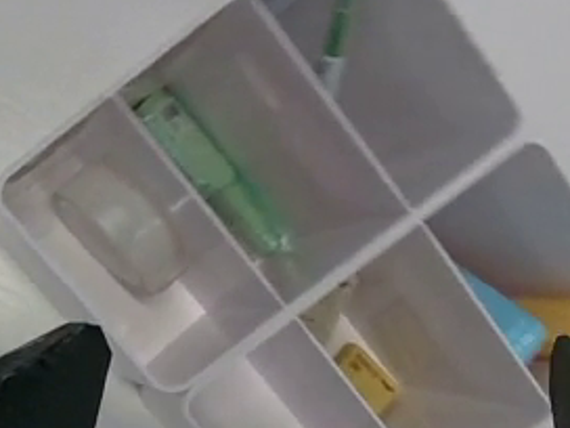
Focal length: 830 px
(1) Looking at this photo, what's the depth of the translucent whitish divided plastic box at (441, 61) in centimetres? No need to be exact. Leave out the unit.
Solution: 29
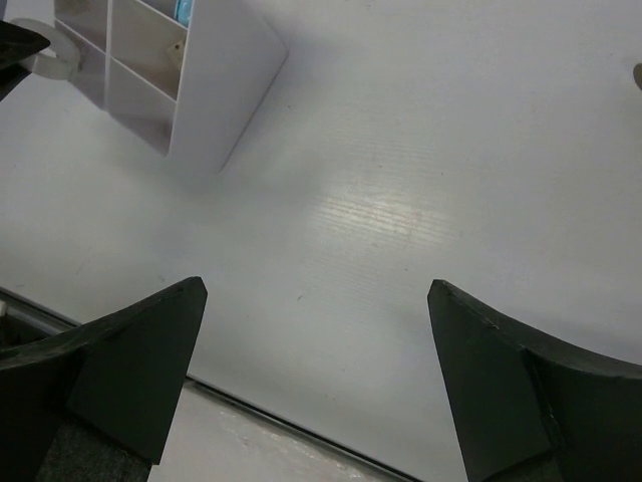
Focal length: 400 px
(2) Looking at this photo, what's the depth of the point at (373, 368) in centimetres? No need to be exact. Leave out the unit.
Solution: 33
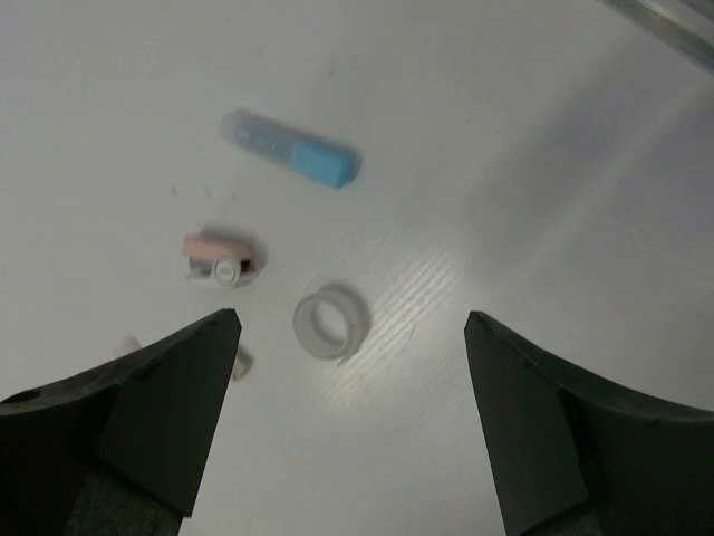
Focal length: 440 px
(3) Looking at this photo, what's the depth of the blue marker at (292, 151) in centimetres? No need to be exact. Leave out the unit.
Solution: 32
